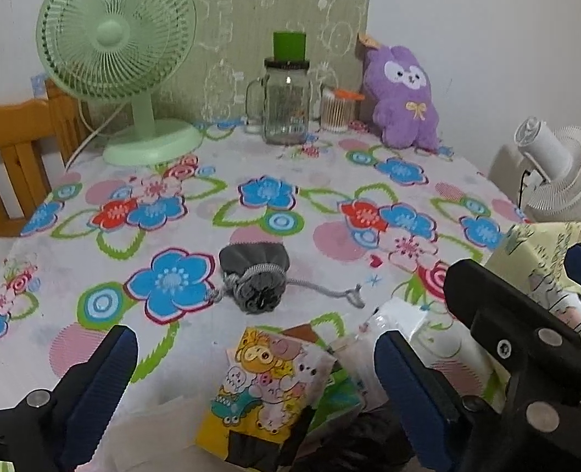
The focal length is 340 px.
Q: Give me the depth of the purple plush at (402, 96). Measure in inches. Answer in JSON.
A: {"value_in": 21.5}
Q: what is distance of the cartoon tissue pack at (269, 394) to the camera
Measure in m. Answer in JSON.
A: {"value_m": 0.157}
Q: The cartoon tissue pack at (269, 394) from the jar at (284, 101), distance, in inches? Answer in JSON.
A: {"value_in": 17.6}
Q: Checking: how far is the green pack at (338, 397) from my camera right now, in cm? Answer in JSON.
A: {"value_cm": 18.6}
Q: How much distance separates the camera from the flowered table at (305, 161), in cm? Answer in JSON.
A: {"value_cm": 49.7}
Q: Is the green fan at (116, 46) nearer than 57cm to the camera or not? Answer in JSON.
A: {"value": true}
